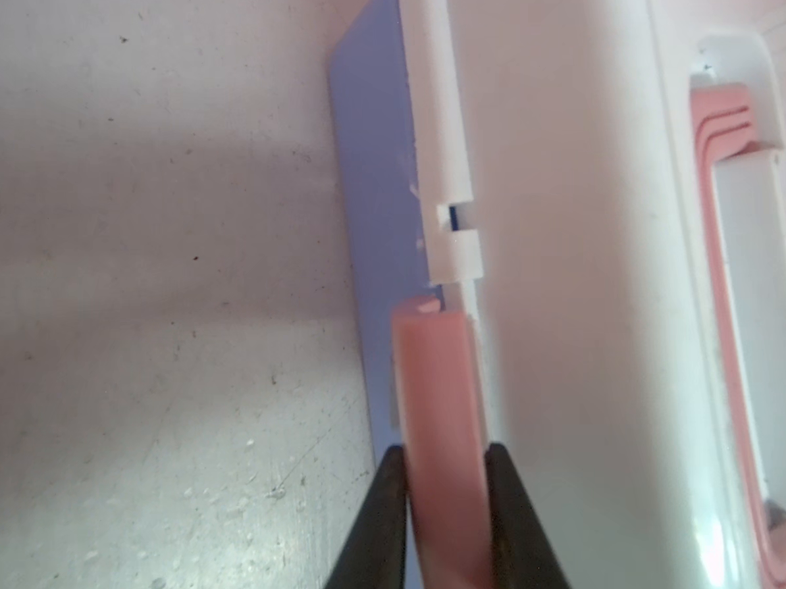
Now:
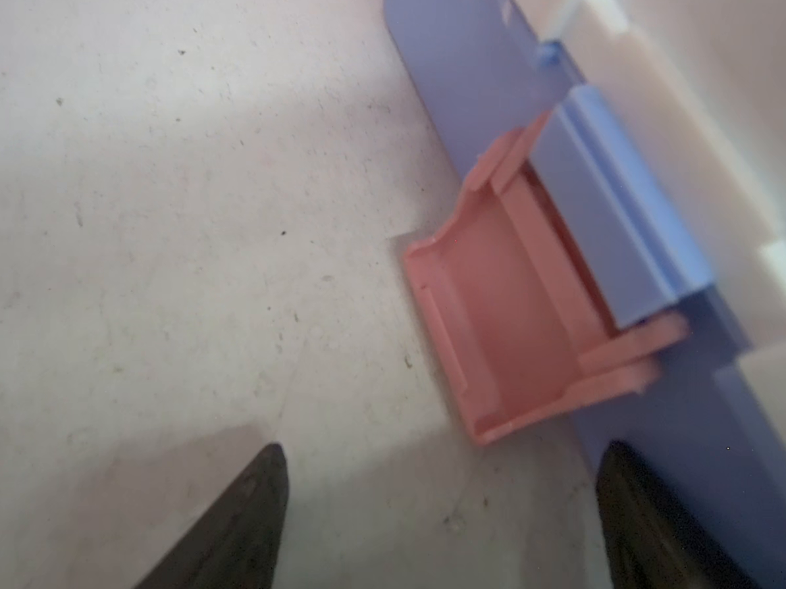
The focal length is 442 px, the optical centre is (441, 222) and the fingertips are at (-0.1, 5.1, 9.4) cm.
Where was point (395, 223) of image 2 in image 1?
[290, 267]
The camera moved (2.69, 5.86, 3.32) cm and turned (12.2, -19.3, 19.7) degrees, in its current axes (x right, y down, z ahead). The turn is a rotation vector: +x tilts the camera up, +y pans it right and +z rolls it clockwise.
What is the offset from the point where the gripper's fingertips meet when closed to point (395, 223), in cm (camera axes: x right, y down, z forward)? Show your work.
Match in image 1: (290, 267)
Lens distortion: small
Corrected for the turn = (290, 267) rotated by (-12.2, 19.3, -19.7) degrees = (478, 384)
Parallax in y = 384 − 223 = 161 px
Pixels from centre = 384 − 222 = 162 px
Depth = (focal length × move down − pixels from centre × move ahead) / parallax = (442 × 5.86 − 162 × 3.32) / 161 = (2590.12 − 537.84) / 161 = 2052.28 / 161 = 12.7 cm
Right of the camera = (x − centre x) × depth / focal length = (395 − 441) × 12.7 / 442 = -1.3 cm
Down from the camera = (y − centre y) × depth / focal length = (223 − 222) × 12.7 / 442 = 0.0 cm
Offset = (right, down, depth) − fingertips = (-1.3, 0.0, 12.7) − (-0.1, 5.1, 9.4) = (-1.2, -5.1, 3.3) cm
Would the fingertips close on that exact spot? no
